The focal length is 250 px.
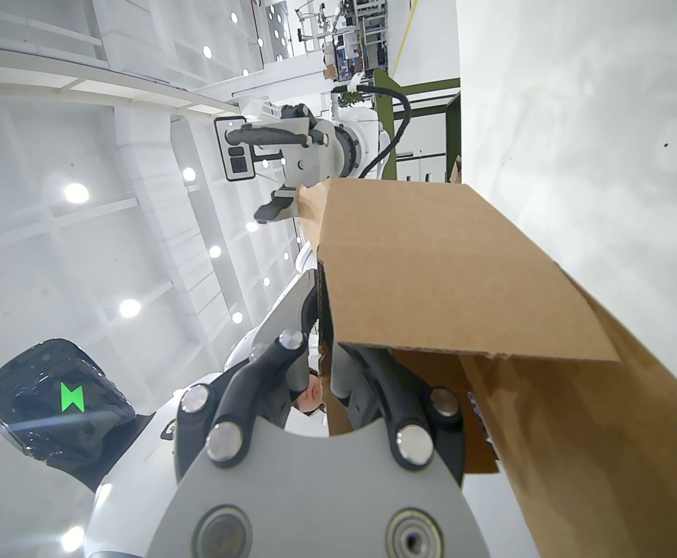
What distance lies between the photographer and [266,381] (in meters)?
0.070

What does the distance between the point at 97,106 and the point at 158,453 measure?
5.159 m

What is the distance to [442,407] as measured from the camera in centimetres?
6.5

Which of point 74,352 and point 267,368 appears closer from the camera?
point 267,368

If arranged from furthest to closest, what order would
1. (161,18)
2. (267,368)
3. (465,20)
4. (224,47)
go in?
(224,47) > (161,18) > (465,20) > (267,368)

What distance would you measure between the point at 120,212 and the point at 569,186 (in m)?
4.751

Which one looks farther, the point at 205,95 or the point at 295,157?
the point at 205,95

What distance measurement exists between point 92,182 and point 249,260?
2.852 metres

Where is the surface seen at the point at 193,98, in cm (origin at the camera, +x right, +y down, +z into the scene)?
(-217.8, -246.1, 363.2)

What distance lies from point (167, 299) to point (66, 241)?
149.9 centimetres

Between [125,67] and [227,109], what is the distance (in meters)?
1.457

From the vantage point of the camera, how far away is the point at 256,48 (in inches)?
195.35

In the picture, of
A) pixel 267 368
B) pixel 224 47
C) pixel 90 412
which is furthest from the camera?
pixel 224 47

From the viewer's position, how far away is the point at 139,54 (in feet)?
10.851

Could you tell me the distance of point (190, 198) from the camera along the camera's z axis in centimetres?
444.8

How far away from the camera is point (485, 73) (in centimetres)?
40.0

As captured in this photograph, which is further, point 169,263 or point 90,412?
point 169,263

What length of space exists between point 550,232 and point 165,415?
1.944 ft

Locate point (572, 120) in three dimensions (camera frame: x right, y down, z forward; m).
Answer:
(0.248, -0.151, 0.249)

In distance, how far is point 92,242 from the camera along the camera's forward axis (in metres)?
3.180

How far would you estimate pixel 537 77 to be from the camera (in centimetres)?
28.8

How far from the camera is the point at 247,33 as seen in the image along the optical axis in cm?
482.6

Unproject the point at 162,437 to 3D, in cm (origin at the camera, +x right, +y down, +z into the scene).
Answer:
(-23.0, 23.0, 30.4)
